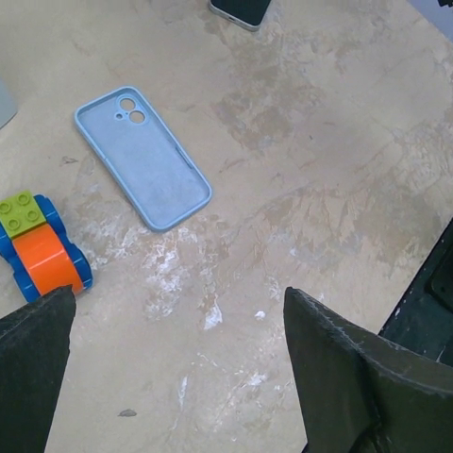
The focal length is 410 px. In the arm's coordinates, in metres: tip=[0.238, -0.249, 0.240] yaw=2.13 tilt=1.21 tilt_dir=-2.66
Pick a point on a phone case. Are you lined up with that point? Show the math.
Phone case: pixel (125, 132)
Where the gripper would land, going straight down: (132, 346)
Offset right in the image ~ -0.021 m
Offset up in the image ~ 0.209 m
Image right, in the arm's axes = (cos(yaw), sin(yaw)) = (cos(2.13), sin(2.13)) = (-0.531, 0.848)
Image up, in the arm's axes = (-sin(yaw), cos(yaw)) = (-0.848, -0.531)
Move = offset right * image right + offset up * image up = -0.021 * (-0.531, 0.848) + 0.209 * (-0.848, -0.531) = (-0.166, -0.129) m
Goal = tip + move = (0.238, -0.249) + (-0.166, -0.129) = (0.072, -0.378) m
Length of the move = sqrt((-0.166)**2 + (-0.129)**2) = 0.210 m
Lined up (within 0.02 m)? 0.210 >= 0.02, so no
